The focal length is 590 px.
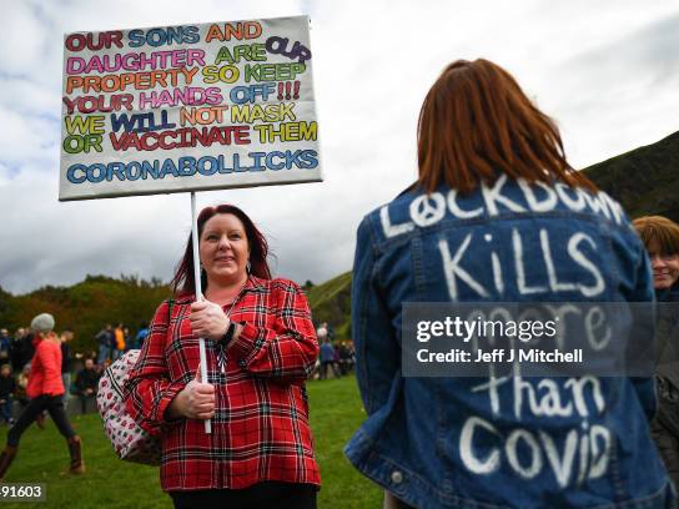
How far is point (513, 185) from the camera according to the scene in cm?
150

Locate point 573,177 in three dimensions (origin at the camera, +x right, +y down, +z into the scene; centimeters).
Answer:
(61, -20, 155)

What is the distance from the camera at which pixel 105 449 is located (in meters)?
9.17

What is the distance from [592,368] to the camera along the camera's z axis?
1.41 metres

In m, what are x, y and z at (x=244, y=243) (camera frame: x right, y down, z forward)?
(-0.48, -0.05, 2.95)

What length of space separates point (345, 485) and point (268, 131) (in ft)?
13.6

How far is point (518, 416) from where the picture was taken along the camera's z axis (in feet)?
4.47

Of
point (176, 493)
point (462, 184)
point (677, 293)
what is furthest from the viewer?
point (677, 293)

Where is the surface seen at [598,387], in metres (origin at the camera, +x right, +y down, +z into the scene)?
(0.61, 0.31, 1.40)

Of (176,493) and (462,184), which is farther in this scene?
(176,493)

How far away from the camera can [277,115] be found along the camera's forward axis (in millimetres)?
3120

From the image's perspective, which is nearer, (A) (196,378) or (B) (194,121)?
(A) (196,378)

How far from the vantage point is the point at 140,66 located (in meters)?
3.19

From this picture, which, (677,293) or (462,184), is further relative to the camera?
(677,293)

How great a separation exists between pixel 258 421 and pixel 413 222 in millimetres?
1328

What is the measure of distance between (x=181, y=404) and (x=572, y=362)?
1580 millimetres

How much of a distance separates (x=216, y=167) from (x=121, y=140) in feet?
1.70

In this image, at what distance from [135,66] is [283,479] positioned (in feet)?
7.42

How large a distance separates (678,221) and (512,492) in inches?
126

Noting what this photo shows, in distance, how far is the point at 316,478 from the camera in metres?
2.55

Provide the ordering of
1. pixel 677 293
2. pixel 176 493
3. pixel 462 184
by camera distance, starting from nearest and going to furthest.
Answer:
1. pixel 462 184
2. pixel 176 493
3. pixel 677 293

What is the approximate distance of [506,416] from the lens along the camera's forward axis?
1.36 meters

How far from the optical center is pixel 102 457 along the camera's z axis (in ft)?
27.8
